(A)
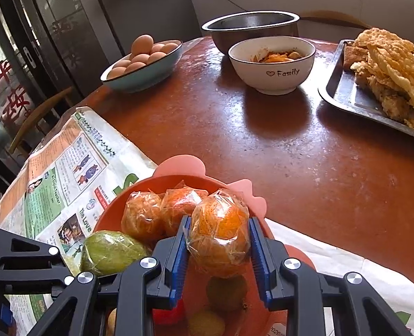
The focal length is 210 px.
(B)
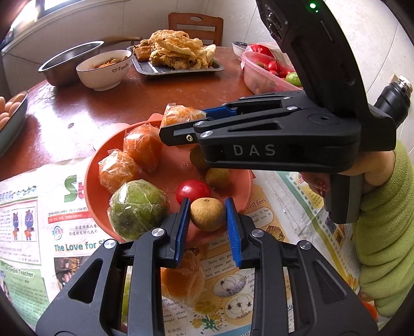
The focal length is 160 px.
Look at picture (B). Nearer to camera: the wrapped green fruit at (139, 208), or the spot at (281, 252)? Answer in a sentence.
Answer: Comparing how far the wrapped green fruit at (139, 208) and the spot at (281, 252) are from the camera, the nearer is the spot at (281, 252).
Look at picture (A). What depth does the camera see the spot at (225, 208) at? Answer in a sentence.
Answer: Measured from the camera, the spot at (225, 208) is 10.5 centimetres away.
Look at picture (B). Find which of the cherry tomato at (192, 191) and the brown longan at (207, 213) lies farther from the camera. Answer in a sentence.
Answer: As for the cherry tomato at (192, 191) and the brown longan at (207, 213), the farther away is the cherry tomato.
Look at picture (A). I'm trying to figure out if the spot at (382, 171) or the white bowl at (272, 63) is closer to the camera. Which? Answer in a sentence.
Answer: Checking the spot at (382, 171) against the white bowl at (272, 63), the one with less depth is the spot at (382, 171).
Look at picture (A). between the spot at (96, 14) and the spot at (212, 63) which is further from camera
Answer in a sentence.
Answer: Comparing how far the spot at (96, 14) and the spot at (212, 63) are from the camera, the farther is the spot at (96, 14).
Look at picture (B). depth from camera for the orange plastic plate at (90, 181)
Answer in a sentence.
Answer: Along the camera's viewing axis, the orange plastic plate at (90, 181) is 11.3 centimetres out.
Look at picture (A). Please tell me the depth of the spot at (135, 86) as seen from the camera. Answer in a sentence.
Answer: The scene depth at the spot at (135, 86) is 35.9 centimetres.
